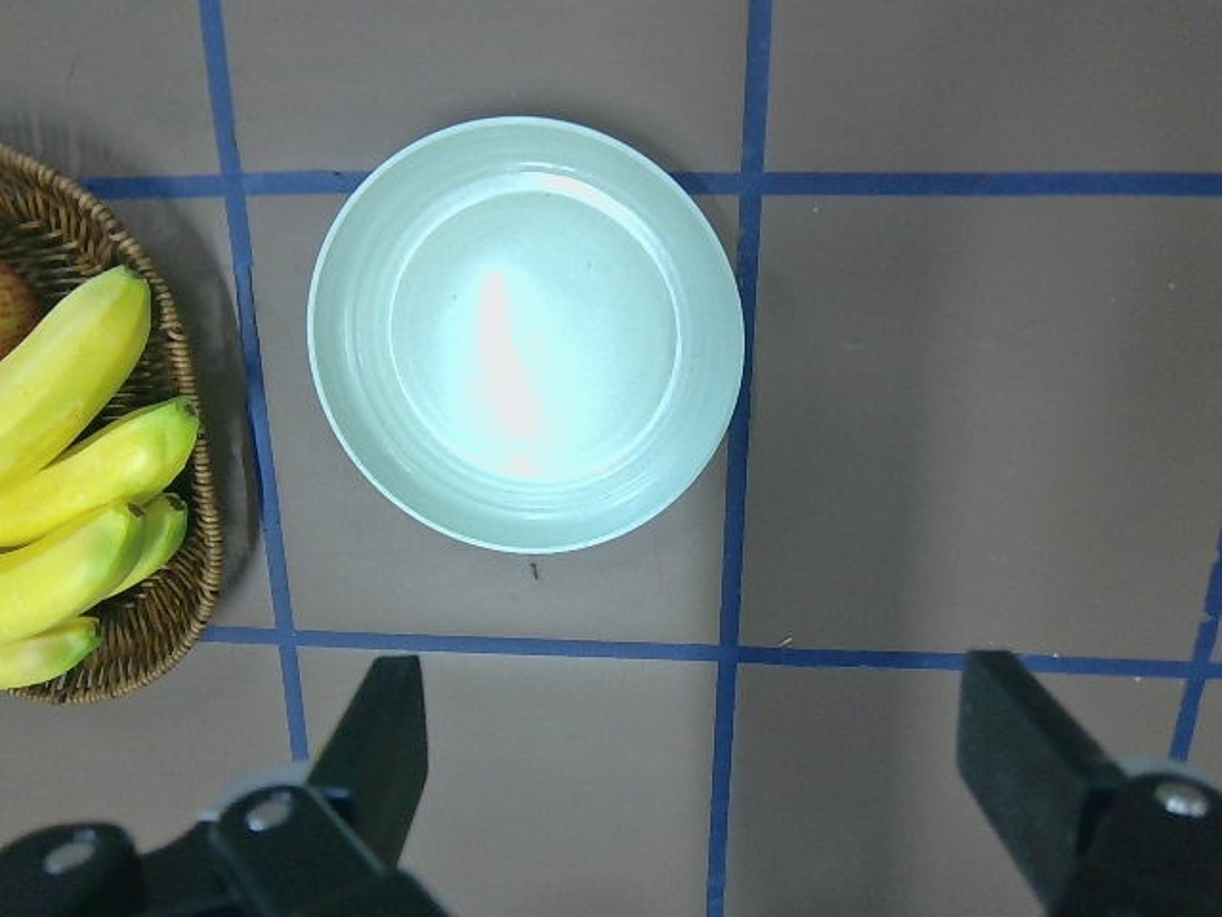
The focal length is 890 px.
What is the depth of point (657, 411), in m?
0.420
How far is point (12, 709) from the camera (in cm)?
51.1
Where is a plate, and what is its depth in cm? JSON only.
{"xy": [527, 314], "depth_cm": 41.5}
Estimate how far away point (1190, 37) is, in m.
0.368
